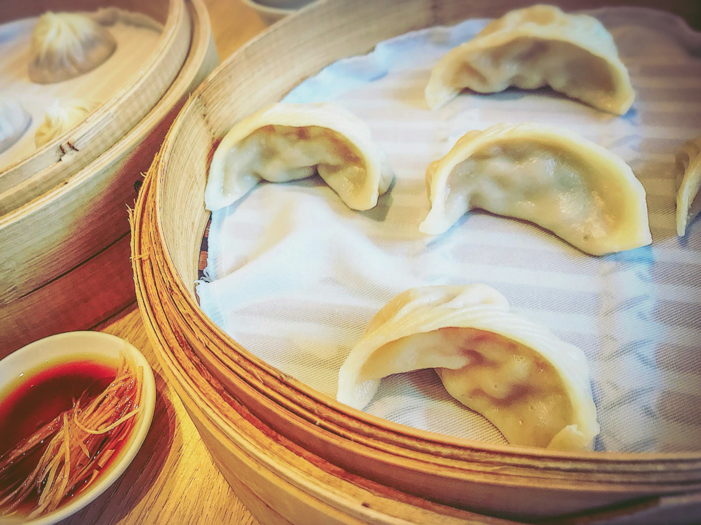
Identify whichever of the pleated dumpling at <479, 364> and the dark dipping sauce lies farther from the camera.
the dark dipping sauce
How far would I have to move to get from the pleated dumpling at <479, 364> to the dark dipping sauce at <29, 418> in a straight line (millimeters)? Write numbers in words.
one hundred fifty-nine millimetres
